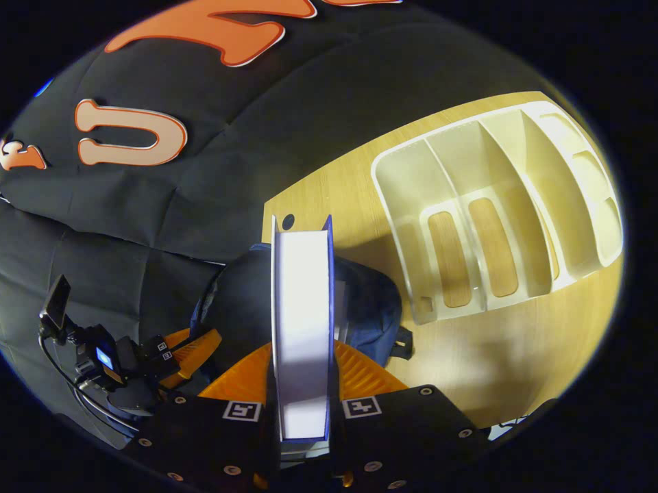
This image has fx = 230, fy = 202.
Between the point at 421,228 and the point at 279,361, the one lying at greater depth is the point at 421,228.
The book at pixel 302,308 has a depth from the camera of 0.12 m.
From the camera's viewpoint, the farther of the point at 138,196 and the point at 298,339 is the point at 138,196.
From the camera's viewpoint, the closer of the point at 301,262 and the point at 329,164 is the point at 301,262.
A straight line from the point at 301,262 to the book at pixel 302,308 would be 0.03 m long.
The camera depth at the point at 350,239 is 0.52 m.
